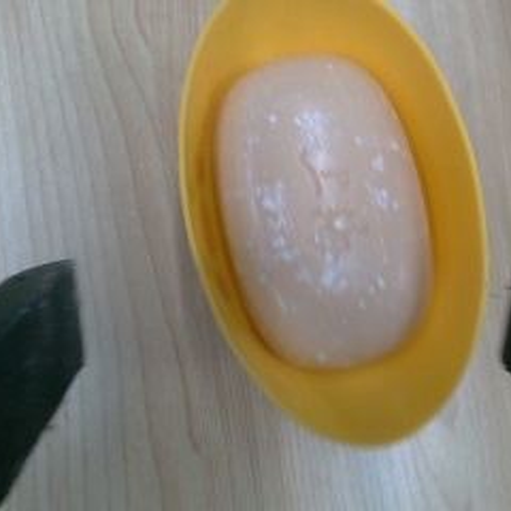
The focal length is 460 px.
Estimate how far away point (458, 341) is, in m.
0.125
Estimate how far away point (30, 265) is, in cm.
17.8
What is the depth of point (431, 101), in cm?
13.1
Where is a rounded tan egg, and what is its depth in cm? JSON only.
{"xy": [320, 188], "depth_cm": 12.5}
